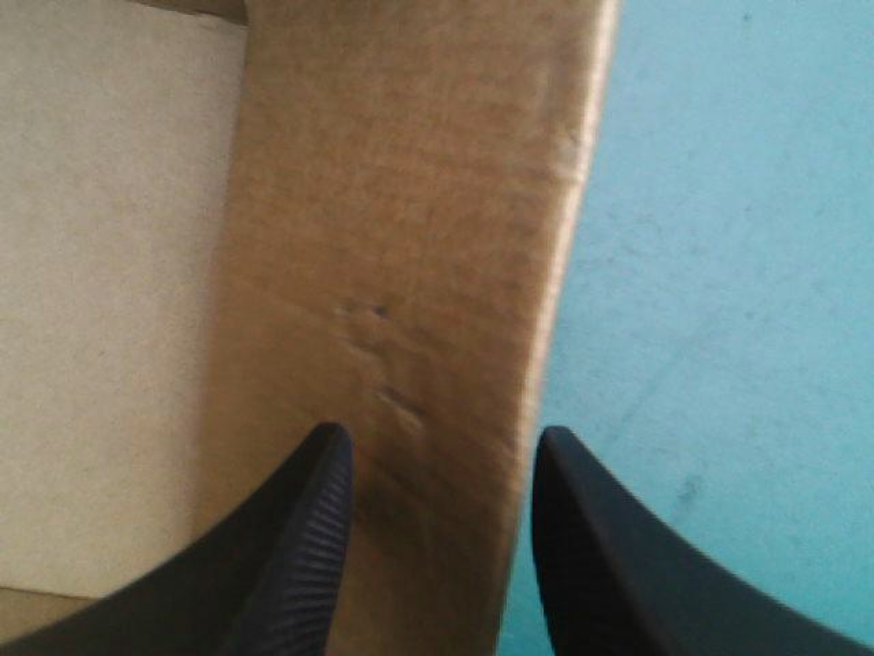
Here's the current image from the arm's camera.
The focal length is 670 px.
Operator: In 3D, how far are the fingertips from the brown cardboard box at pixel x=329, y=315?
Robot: The gap is 0.044 metres.
